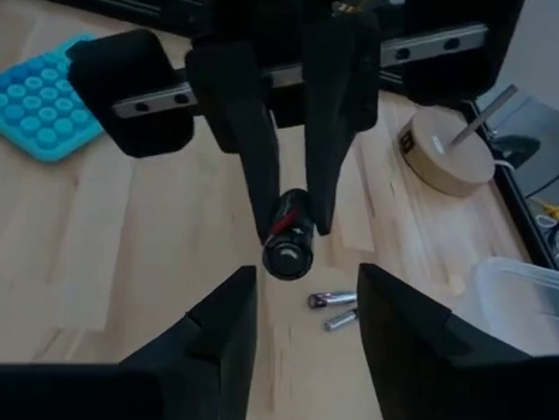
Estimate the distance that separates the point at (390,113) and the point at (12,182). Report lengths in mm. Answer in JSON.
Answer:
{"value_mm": 514}
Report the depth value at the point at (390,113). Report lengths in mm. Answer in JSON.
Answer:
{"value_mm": 620}
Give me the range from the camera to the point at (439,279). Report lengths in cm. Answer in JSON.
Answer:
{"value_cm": 46.3}
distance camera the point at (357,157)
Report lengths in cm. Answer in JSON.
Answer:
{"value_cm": 53.1}
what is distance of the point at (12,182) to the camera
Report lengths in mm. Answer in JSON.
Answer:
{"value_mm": 339}
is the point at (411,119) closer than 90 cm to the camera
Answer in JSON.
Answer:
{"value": true}
